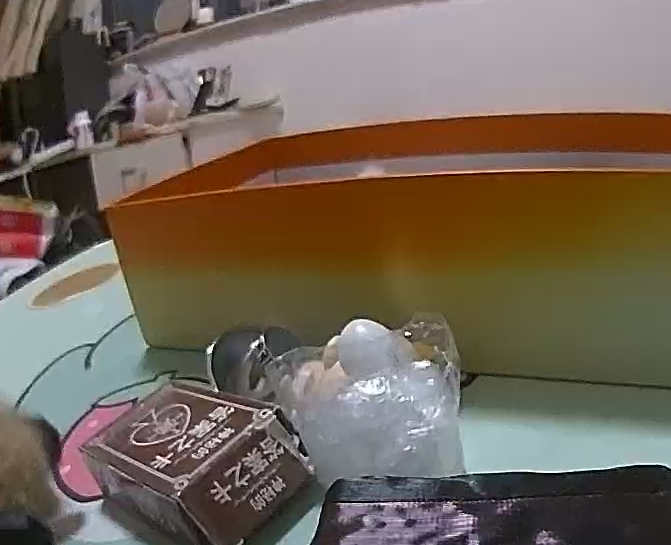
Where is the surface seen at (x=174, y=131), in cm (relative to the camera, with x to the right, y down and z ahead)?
(-43.0, -36.6, 154.3)

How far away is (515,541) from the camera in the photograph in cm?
8.2

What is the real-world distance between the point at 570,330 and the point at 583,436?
32 mm

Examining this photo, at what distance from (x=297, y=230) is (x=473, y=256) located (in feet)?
0.199

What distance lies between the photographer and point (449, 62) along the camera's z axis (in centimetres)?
155.5

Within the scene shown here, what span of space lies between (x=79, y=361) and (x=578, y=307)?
241 millimetres

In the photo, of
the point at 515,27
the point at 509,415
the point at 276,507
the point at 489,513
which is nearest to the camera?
the point at 489,513

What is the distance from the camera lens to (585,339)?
16.9cm

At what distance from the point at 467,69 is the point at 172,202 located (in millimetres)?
1448

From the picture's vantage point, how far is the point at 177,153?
1.547 metres

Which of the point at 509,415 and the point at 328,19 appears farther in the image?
the point at 328,19

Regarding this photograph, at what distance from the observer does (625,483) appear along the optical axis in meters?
0.086

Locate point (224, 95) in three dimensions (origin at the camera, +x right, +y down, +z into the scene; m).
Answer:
(-0.365, -0.546, 1.854)

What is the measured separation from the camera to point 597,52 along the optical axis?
1.355 meters

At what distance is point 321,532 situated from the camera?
0.095 meters

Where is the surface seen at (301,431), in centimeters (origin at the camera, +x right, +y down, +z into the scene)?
(-0.9, 3.9, 15.0)

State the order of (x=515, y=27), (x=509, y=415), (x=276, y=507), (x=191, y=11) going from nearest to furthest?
(x=276, y=507), (x=509, y=415), (x=515, y=27), (x=191, y=11)

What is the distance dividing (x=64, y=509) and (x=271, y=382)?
8.4 cm

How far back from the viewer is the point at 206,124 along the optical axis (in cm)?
159.7

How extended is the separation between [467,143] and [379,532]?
0.233 metres

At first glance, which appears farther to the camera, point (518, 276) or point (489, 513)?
point (518, 276)

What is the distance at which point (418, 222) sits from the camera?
181 mm

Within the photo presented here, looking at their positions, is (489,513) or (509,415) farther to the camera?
(509,415)
